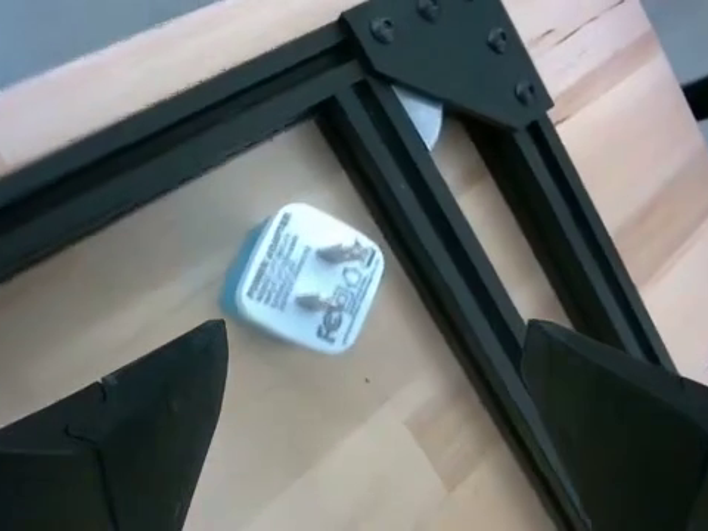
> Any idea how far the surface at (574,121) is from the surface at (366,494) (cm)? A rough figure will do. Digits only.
17
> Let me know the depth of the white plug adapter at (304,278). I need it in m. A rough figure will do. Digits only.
0.12
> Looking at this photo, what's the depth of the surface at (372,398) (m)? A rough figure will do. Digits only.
0.16
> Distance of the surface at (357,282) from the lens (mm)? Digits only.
121
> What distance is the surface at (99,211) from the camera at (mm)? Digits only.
118
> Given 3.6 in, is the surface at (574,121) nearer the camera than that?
Nope
